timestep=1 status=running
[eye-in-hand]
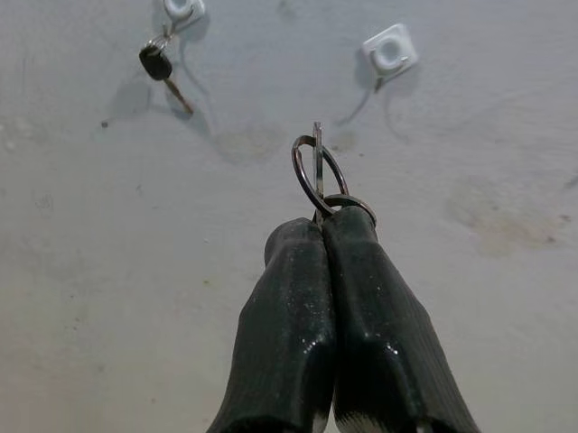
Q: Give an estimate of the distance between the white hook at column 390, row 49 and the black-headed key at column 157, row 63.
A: Approx. 0.236 metres
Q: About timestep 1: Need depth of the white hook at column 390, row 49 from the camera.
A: Approx. 0.344 metres
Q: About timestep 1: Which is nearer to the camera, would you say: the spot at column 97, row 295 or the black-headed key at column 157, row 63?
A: The black-headed key at column 157, row 63
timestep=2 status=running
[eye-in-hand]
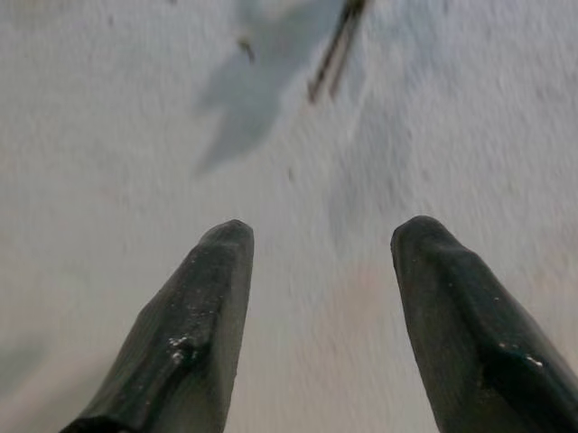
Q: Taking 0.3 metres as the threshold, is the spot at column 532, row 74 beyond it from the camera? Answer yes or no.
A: No
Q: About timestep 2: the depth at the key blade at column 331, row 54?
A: Approx. 0.137 metres
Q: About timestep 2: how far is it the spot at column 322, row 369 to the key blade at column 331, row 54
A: Approx. 0.140 metres
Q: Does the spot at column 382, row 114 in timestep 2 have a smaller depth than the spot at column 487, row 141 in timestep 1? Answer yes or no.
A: Yes
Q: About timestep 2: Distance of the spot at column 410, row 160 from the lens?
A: Approx. 0.144 metres
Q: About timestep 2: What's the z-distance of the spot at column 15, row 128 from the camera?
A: Approx. 0.152 metres
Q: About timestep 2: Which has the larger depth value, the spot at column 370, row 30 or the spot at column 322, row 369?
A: The spot at column 322, row 369
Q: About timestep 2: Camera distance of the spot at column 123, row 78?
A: Approx. 0.145 metres
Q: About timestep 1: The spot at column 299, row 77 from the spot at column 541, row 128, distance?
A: Approx. 0.242 metres
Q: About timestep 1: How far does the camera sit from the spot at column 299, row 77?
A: Approx. 0.366 metres
